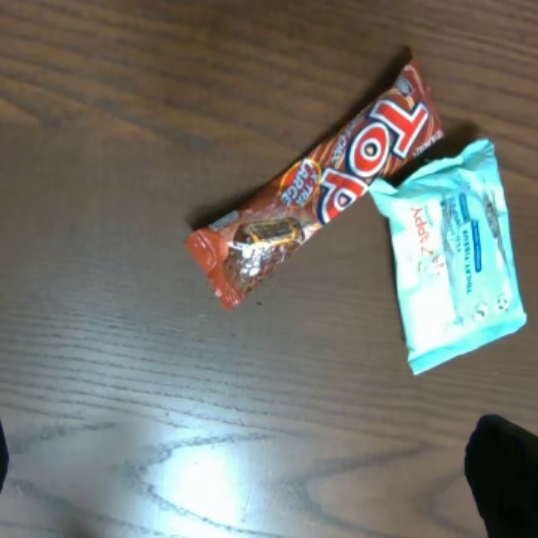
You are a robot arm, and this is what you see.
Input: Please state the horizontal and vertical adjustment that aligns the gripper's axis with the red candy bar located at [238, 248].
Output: You'd move 0.3cm right and 4.1cm down.
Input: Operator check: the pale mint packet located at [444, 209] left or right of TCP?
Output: Easy: right.
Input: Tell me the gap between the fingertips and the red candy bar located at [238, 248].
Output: 19.3cm away.
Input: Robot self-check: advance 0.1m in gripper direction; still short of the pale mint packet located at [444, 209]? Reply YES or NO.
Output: YES
